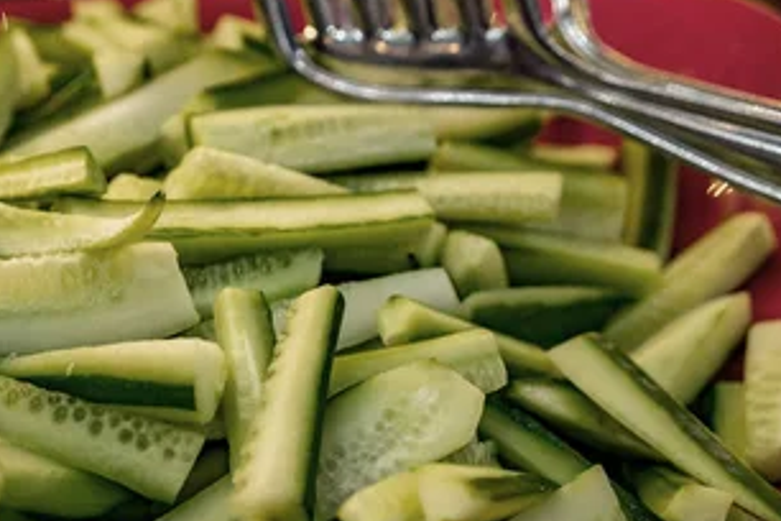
What length does the sliced cucumber @ (x=279, y=223) have? My estimate is 7.2 cm.
Distance of the sliced cucumber @ (x=279, y=223) from the lens? Close to 38.2 cm.
